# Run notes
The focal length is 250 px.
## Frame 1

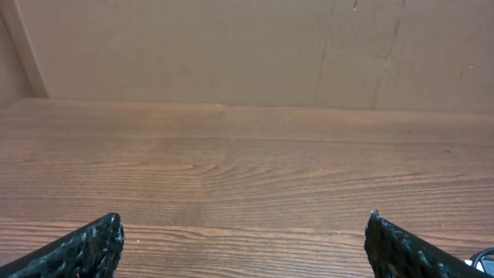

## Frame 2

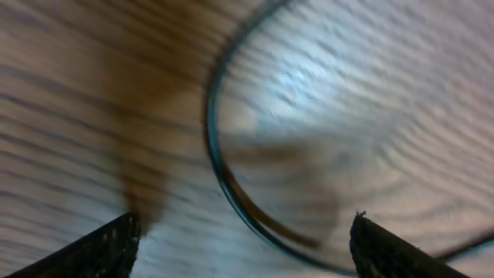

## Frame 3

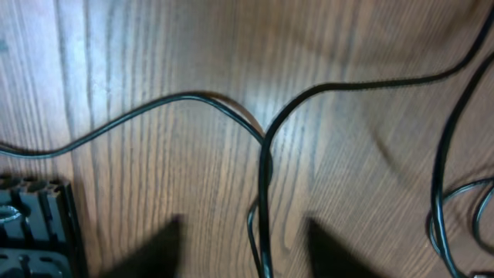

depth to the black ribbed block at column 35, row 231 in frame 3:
207 millimeters
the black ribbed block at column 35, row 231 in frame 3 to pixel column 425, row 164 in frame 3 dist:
333 millimeters
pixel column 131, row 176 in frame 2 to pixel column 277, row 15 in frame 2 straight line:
76 millimeters
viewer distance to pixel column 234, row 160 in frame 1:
417 millimeters
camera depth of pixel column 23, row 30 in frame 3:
158 millimeters
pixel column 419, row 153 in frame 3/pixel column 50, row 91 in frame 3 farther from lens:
pixel column 419, row 153 in frame 3
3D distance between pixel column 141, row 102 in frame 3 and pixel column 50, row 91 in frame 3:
64 millimeters
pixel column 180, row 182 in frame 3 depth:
214 millimeters
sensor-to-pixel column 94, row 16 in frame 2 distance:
76 millimeters
